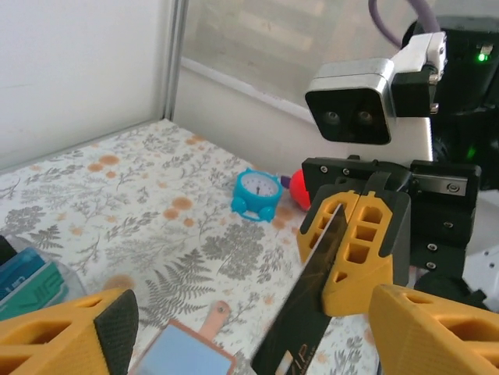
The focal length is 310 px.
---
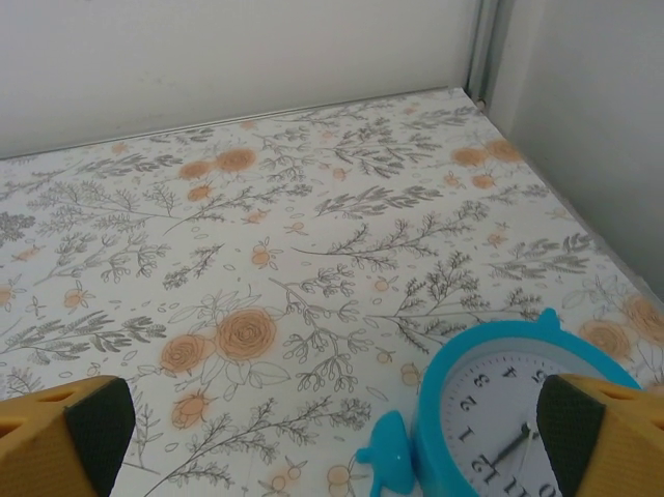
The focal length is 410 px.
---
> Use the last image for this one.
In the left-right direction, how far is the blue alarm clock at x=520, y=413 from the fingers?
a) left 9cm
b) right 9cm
b
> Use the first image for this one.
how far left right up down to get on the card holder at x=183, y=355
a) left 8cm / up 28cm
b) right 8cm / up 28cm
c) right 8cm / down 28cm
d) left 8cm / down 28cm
d
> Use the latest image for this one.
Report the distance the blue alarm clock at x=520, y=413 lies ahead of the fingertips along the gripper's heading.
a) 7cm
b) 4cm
a
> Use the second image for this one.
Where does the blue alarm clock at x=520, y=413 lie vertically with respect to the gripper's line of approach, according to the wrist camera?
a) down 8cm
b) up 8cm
a
